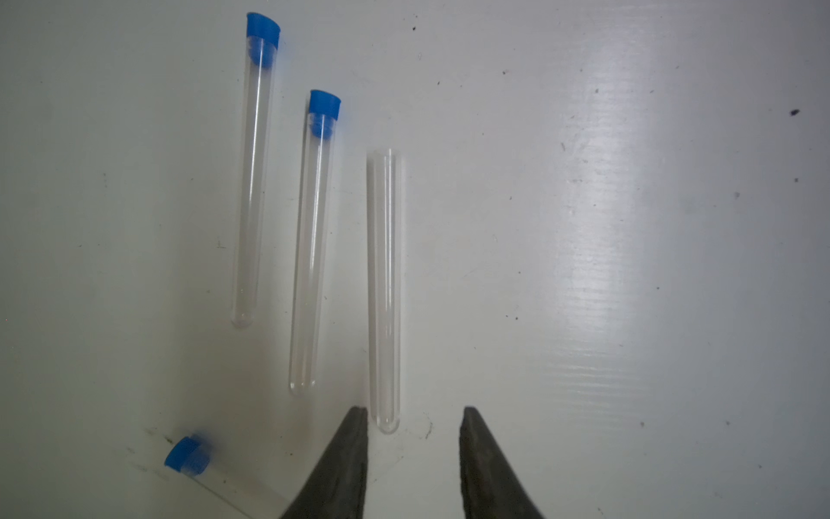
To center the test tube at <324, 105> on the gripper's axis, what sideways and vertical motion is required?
49 mm to the left and 87 mm up.
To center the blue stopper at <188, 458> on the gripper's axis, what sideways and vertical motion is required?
139 mm to the left and 95 mm down.
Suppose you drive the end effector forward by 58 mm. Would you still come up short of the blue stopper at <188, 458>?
Nope
